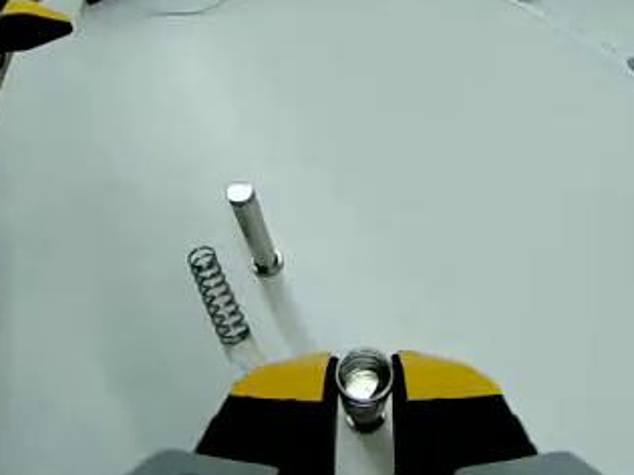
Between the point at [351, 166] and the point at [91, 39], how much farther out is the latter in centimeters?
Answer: Around 16 centimetres.
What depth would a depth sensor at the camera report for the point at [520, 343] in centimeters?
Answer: Around 18 centimetres.
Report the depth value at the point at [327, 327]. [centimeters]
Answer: Around 20 centimetres.
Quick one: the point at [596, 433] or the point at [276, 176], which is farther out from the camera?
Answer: The point at [276, 176].
